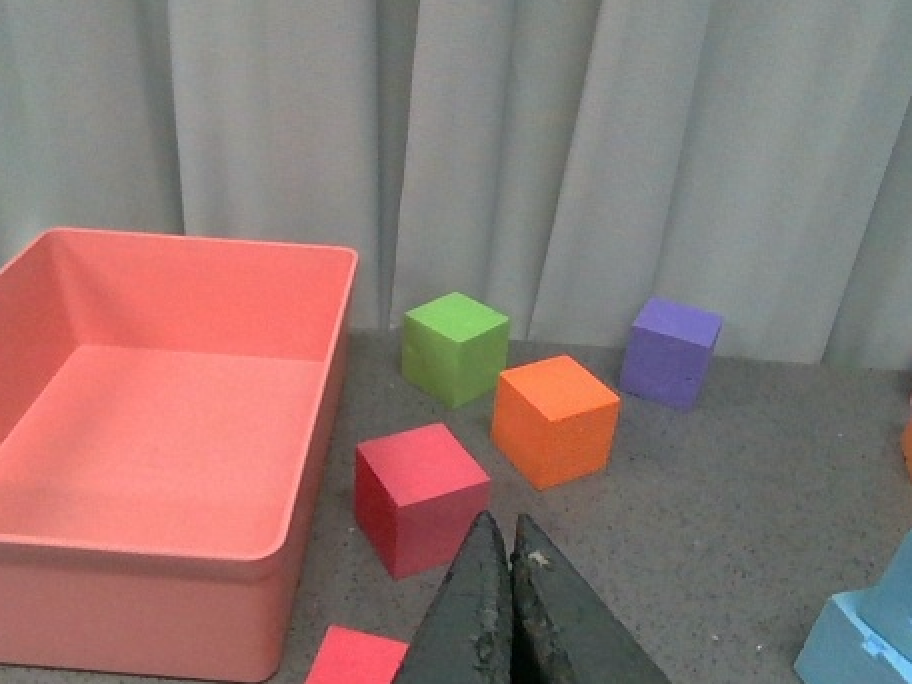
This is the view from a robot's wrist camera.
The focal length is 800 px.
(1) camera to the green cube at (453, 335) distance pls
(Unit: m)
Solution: 0.610m
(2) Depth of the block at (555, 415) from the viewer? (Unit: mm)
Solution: 524mm
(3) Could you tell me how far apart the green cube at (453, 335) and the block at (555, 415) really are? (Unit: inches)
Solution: 4.8in
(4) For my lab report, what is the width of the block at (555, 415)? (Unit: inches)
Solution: 3.7in
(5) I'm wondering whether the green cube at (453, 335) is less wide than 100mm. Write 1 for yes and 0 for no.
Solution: 1
